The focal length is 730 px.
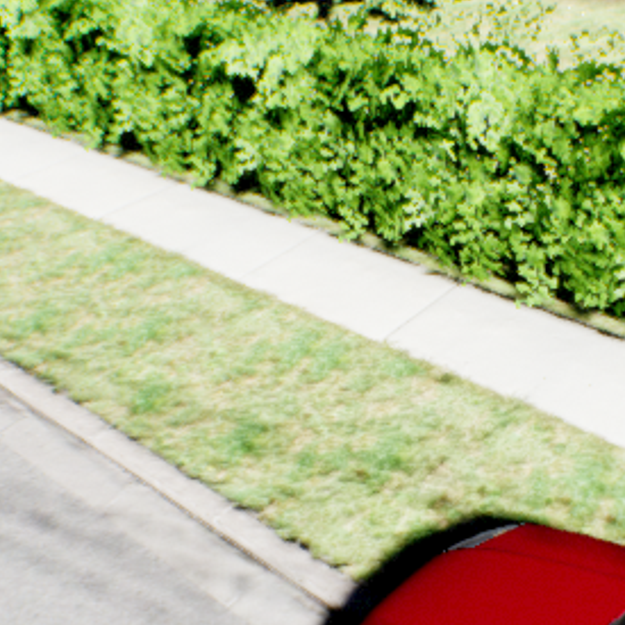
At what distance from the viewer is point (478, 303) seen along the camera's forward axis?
21.0ft

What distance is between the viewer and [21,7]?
33.1ft

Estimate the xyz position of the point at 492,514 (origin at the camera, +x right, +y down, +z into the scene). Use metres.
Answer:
(1.14, 1.29, 4.35)

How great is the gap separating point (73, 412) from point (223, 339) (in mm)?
1306

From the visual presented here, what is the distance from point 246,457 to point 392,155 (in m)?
3.08

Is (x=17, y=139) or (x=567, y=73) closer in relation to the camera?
(x=567, y=73)

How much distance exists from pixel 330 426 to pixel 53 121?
324 inches

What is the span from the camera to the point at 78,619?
4343 millimetres

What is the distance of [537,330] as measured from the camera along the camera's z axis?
593 cm

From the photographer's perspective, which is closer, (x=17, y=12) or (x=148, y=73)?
(x=148, y=73)

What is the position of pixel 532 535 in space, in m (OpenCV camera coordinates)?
(1.03, 1.04, 3.17)

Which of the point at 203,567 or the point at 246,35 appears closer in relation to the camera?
the point at 203,567

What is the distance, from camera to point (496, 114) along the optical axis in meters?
5.76

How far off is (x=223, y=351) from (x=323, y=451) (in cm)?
156

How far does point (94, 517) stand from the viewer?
5.04 metres

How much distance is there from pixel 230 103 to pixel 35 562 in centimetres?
501

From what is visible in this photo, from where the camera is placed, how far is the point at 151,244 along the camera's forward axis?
8038 mm

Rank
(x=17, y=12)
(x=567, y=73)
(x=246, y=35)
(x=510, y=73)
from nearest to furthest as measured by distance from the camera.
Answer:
1. (x=567, y=73)
2. (x=510, y=73)
3. (x=246, y=35)
4. (x=17, y=12)

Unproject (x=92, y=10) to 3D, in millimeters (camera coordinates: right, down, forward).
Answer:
(-2278, -3167, 9216)

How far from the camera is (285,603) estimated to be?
4188 mm

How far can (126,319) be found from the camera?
22.6 ft

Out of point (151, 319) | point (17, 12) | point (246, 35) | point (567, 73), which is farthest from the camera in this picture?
point (17, 12)

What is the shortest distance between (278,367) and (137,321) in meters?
1.53
